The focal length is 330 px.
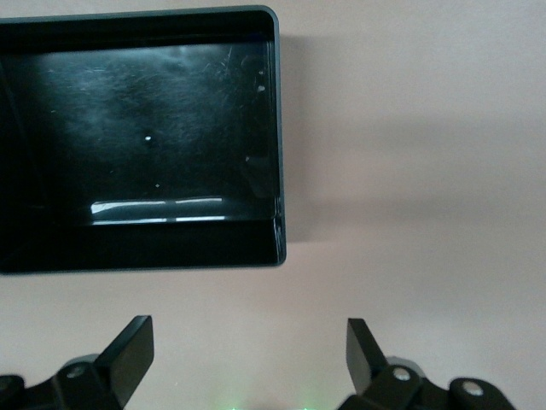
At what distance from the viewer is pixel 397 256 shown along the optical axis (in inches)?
18.23

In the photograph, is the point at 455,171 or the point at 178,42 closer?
the point at 178,42

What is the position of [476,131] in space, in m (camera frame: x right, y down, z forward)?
(0.244, -0.090, 0.396)

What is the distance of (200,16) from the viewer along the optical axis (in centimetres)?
28.9

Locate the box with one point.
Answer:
[275, 128]

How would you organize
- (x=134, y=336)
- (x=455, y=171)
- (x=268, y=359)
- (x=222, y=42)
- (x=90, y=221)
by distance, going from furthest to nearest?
(x=268, y=359) > (x=90, y=221) > (x=455, y=171) > (x=222, y=42) > (x=134, y=336)

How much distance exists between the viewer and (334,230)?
1.471ft

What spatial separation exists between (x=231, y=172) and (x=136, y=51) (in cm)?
17.2

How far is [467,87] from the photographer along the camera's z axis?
377 millimetres

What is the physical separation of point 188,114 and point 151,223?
0.155 metres

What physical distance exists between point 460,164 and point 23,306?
0.657 m

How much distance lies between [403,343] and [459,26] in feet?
1.469

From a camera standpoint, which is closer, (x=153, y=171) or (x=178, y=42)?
(x=178, y=42)

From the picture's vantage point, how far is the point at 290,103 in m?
0.386

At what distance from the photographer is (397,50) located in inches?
14.27

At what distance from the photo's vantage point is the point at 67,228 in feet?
1.454

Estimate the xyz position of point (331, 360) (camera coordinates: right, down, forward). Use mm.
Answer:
(92, 252, 540)

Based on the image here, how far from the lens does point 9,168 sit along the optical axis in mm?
380
